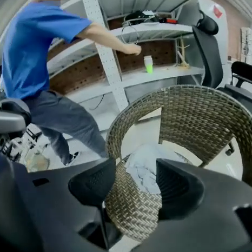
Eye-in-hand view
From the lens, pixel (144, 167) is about 12.0 inches away.
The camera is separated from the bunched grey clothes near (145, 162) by 12.5 inches.
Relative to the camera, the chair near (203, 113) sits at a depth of 7.6 inches.
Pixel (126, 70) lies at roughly 42.7 inches from the camera.
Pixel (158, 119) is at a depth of 41.1 inches.
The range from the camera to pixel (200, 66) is 22.8 inches.
